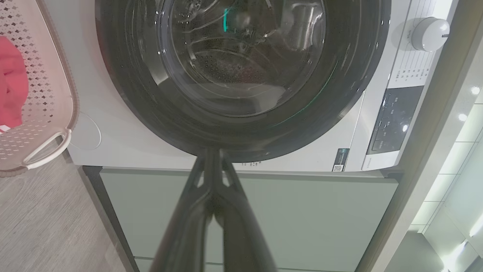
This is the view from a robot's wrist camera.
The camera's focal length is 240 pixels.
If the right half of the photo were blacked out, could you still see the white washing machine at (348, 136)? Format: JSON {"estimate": "no"}
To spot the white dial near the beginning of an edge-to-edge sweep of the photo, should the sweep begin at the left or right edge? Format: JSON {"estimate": "right"}
